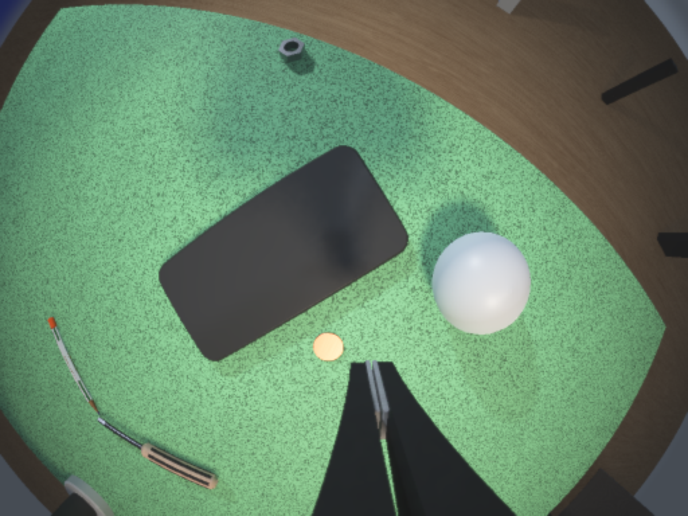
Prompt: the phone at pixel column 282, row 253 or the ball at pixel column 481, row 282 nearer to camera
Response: The ball.

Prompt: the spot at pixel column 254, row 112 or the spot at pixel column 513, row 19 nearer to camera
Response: The spot at pixel column 254, row 112.

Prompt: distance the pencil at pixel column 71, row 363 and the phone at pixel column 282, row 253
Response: About 24.7 centimeters.

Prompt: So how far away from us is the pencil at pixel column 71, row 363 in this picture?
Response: About 16.2 centimeters.

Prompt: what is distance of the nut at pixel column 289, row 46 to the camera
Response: About 15.6 centimeters.

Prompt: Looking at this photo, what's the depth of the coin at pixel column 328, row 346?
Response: About 16.8 centimeters.

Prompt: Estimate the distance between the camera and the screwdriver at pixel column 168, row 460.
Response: About 16.2 centimeters.

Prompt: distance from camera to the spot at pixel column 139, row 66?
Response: About 15.4 centimeters.

